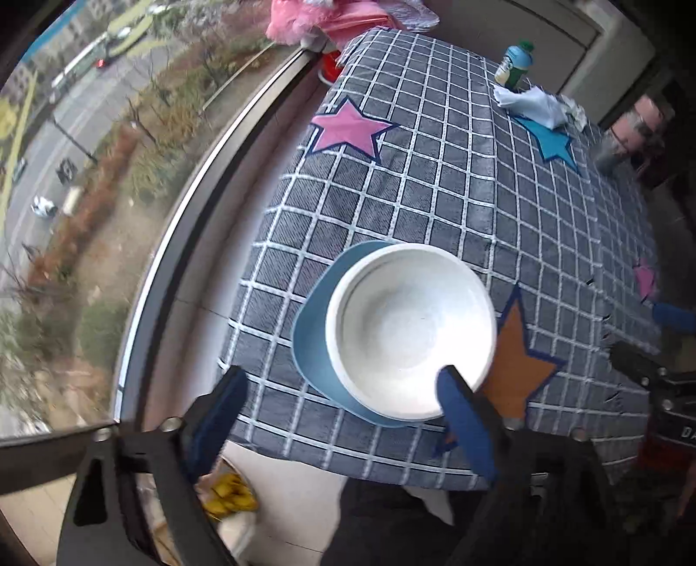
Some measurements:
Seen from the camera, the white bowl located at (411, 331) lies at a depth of 7.6 in.
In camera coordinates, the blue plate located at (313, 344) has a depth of 7.7 in.
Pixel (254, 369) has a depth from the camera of 8.7 in.
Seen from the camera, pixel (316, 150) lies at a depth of 10.3 in.
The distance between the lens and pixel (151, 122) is 29.1 in.
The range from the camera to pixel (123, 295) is 25.1 in.
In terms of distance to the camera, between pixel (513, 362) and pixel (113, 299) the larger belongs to pixel (113, 299).
